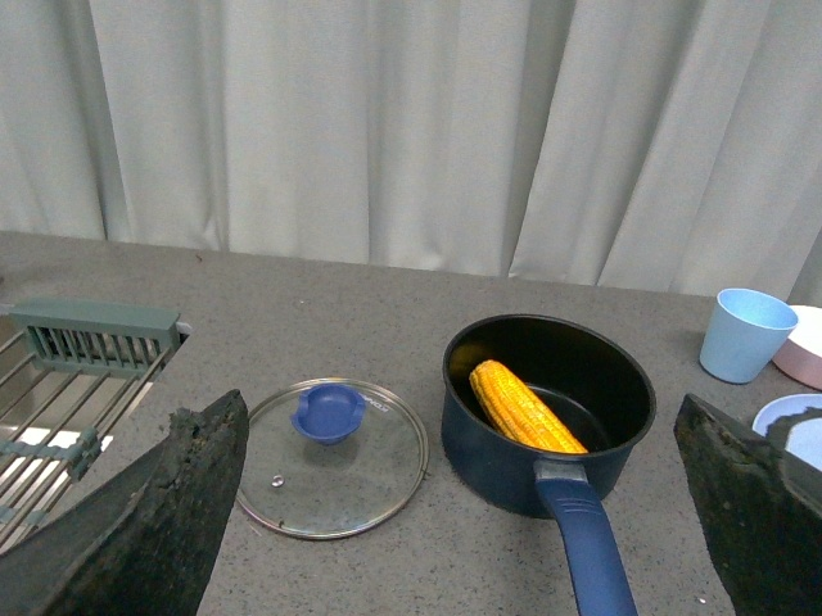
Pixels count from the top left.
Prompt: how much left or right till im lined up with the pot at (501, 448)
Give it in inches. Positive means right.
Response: 2.2

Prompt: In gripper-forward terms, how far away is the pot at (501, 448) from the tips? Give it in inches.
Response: 7.4

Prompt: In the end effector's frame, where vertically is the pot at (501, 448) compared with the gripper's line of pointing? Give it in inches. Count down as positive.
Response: 7.7

